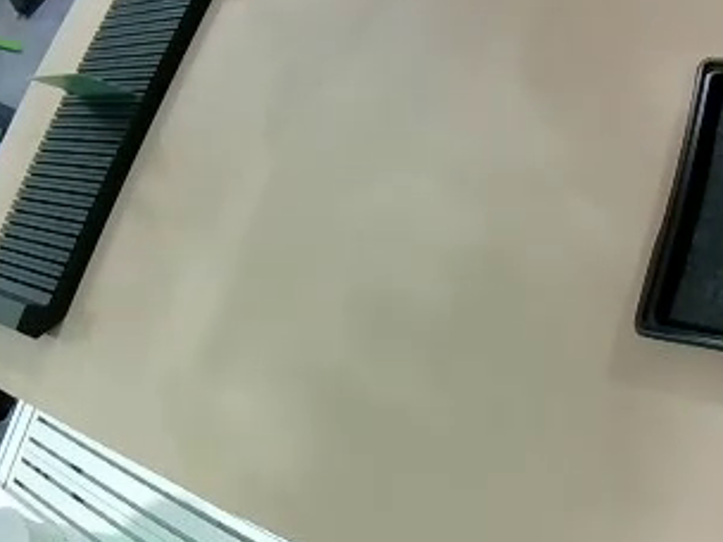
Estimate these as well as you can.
Tell me: point column 365, row 27 or point column 712, row 110, which is nearer the camera?
Options: point column 712, row 110 | point column 365, row 27
Answer: point column 712, row 110
In this picture, how far from the camera is point column 20, row 524?
Options: 18.7 inches | 38.7 inches | 79.9 inches
Answer: 38.7 inches
Estimate how far point column 29, row 269 lies from point column 712, row 110 in the physical scene.
Options: 27.6 inches | 213.4 inches | 54.5 inches | 107.9 inches
Answer: 27.6 inches
What's the camera's distance to point column 65, row 462?
Options: 39.9 inches | 204.3 inches | 118.5 inches | 68.7 inches
Answer: 39.9 inches
I want to know how far point column 538, row 424 is from the camera.
Options: 40.0 inches | 10.6 inches | 20.6 inches | 5.4 inches
Answer: 20.6 inches
please estimate depth for point column 29, row 269
Options: 65.2 inches | 34.8 inches
Answer: 34.8 inches
What distance is point column 219, row 103 from the camera at?
Options: 12.7 inches | 33.1 inches | 20.5 inches
Answer: 33.1 inches
What's the spatial distance between point column 65, row 462 and point column 365, row 27?
Options: 25.5 inches | 15.4 inches
Answer: 25.5 inches
